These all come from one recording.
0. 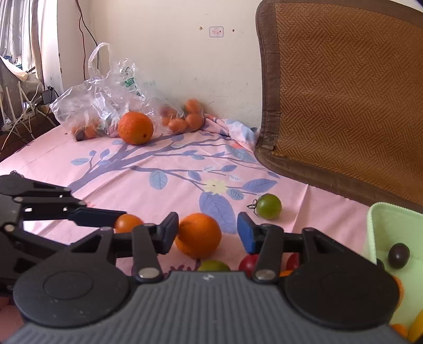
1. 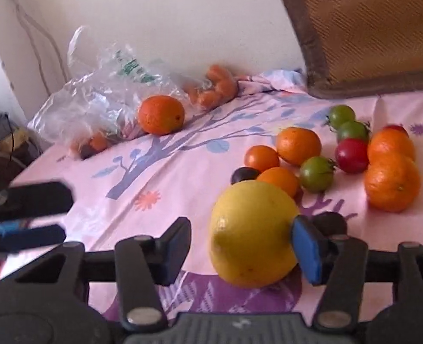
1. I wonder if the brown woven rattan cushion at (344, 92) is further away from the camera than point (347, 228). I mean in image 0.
Yep.
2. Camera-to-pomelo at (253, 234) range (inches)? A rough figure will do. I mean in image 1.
About 6 inches.
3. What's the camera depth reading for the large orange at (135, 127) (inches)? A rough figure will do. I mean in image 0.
About 13 inches.
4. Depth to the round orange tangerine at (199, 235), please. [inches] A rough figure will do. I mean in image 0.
About 6 inches.
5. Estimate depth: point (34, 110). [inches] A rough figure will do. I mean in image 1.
About 31 inches.
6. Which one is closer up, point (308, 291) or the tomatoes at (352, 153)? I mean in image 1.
Point (308, 291).
